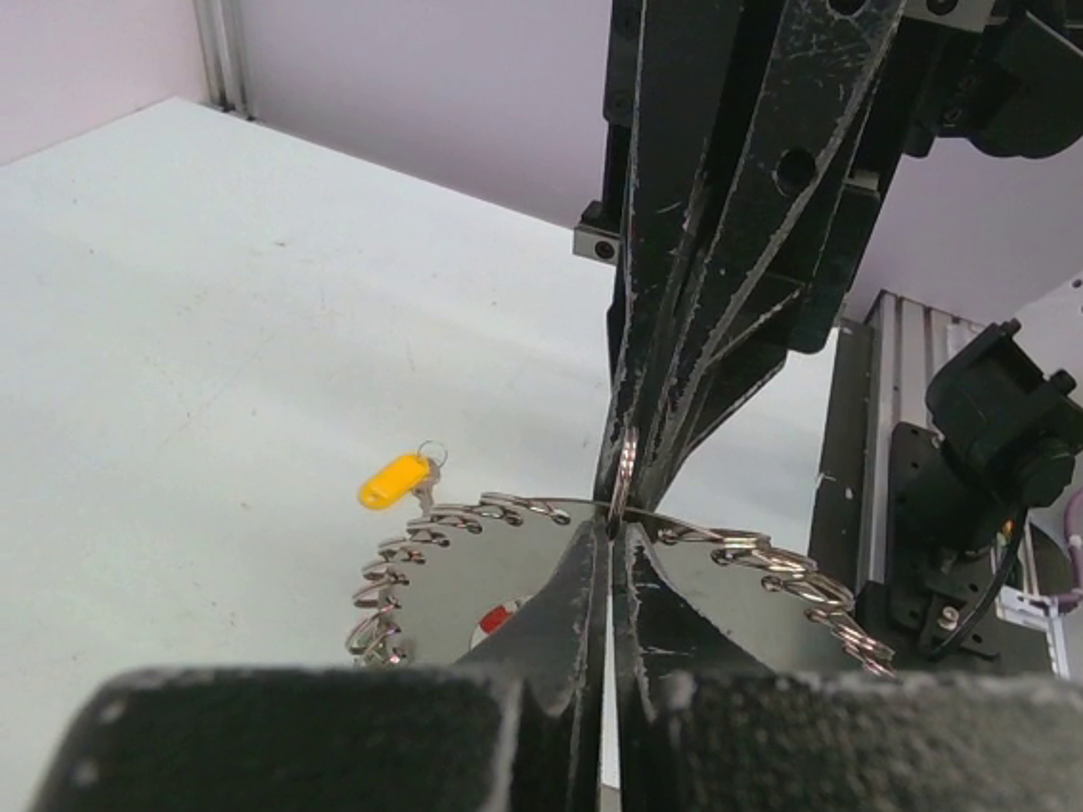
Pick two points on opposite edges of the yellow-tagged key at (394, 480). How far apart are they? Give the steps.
Real size ≈ 4.9 cm
Edges: (362, 504), (425, 458)
Apparent size = √((425 - 362)² + (504 - 458)²) = 78 px
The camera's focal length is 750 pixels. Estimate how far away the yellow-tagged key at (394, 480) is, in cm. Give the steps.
Depth = focal length · real size / apparent size = 750 · 4.9 / 78 = 47.1 cm
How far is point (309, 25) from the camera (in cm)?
73.7
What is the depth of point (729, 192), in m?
0.15
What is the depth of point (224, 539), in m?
0.41
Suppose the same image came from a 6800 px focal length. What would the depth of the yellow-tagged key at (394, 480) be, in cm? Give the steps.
Depth = focal length · real size / apparent size = 6800 · 4.9 / 78 = 427.2 cm
